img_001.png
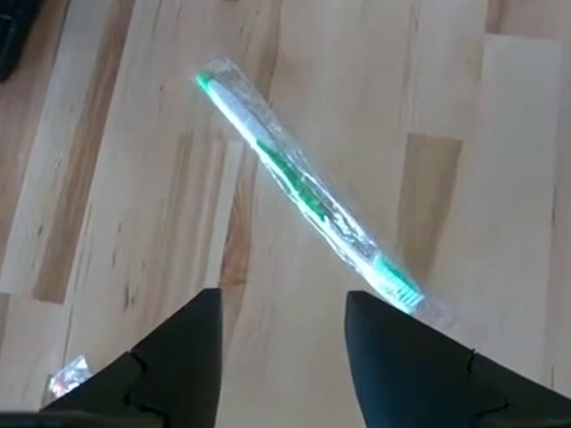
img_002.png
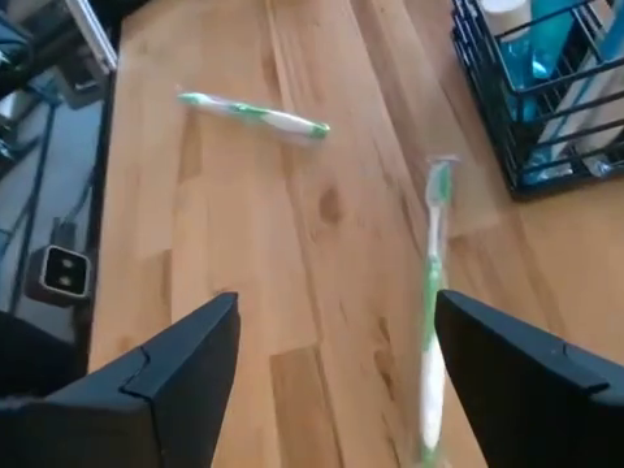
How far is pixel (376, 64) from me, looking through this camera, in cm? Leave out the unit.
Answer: 36.3
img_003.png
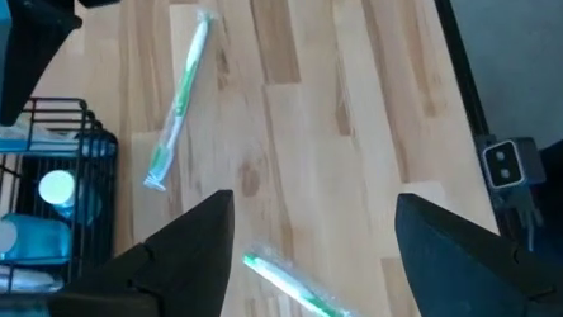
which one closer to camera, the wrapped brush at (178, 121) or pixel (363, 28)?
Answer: wrapped brush at (178, 121)
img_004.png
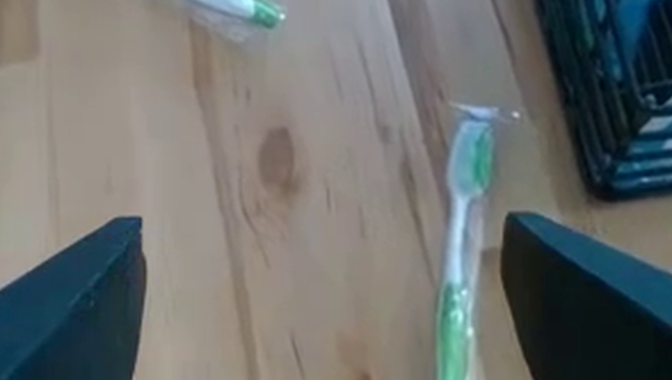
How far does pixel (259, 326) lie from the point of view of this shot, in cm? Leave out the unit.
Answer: 31.6
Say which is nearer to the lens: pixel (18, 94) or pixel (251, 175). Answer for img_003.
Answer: pixel (18, 94)
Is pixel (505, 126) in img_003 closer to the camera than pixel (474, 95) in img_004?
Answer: no
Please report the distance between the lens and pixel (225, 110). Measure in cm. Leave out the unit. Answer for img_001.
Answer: 29.1
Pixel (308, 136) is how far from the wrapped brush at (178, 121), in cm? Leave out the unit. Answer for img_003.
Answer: 13.1
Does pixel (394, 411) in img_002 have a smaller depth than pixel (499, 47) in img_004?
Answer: yes
